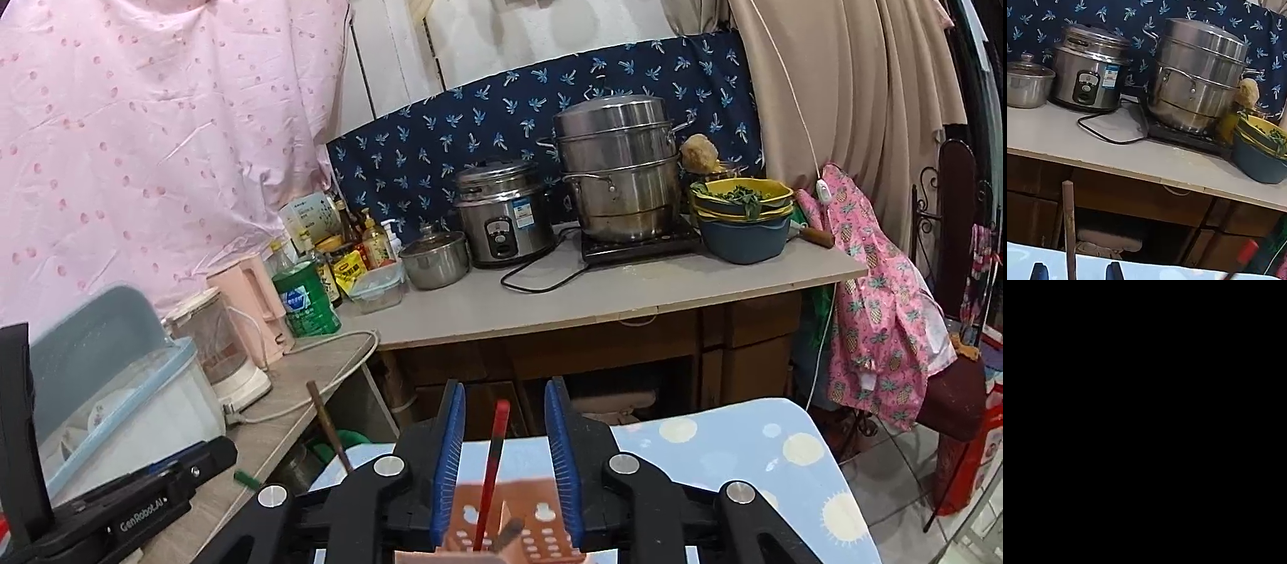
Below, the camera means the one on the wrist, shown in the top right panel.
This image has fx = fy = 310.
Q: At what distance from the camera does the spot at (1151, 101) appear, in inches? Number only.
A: 38.4
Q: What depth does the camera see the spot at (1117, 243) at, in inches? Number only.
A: 47.3
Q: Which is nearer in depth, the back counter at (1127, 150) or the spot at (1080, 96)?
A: back counter at (1127, 150)
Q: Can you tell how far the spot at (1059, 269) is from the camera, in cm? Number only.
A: 42.1
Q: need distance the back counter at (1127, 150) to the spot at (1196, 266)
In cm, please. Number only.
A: 53.4
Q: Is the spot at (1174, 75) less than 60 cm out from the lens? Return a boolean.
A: False
